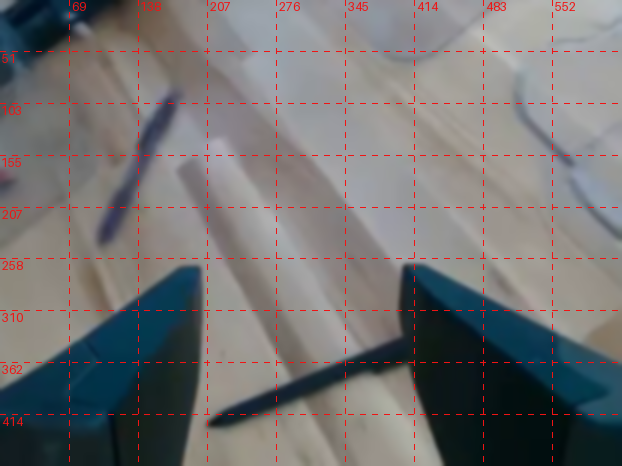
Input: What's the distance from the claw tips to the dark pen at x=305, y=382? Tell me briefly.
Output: About 24.3 cm from the dark pen at x=305, y=382.
